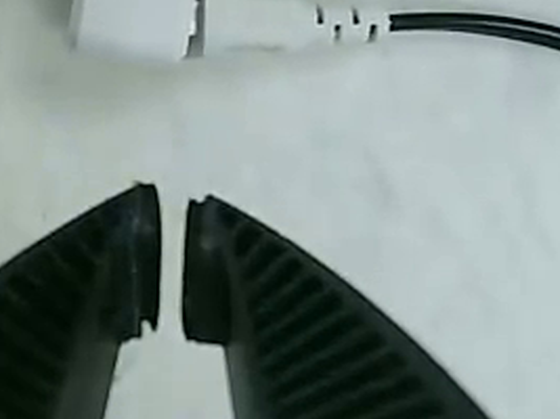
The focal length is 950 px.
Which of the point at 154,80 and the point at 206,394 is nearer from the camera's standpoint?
the point at 154,80

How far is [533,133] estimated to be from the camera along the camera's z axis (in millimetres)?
202

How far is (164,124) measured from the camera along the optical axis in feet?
0.657

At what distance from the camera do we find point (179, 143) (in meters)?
0.202

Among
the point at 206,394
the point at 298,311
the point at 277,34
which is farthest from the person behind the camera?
the point at 206,394

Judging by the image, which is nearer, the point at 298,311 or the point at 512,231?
the point at 298,311

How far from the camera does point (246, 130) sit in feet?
0.659

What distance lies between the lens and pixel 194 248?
0.130 m

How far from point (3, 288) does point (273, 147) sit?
0.098 meters

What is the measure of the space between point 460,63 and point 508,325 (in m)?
0.059

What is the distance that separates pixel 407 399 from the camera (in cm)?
9.9

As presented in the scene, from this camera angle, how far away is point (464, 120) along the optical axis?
201 millimetres

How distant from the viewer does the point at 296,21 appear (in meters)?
0.175

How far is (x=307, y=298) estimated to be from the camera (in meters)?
0.116

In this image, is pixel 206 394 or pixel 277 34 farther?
pixel 206 394

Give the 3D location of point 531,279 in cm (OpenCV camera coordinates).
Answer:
(5.3, 1.4, 21.3)

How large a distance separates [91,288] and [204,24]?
0.065 metres

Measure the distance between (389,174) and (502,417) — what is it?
0.205ft

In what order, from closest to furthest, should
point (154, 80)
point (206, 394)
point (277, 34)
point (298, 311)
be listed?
point (298, 311)
point (277, 34)
point (154, 80)
point (206, 394)

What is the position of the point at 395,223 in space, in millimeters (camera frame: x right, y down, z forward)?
(25, 3, 209)

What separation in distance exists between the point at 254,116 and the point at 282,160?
0.011 m

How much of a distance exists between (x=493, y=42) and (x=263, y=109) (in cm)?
4.9

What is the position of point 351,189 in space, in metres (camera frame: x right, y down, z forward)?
(0.015, -0.004, 0.206)
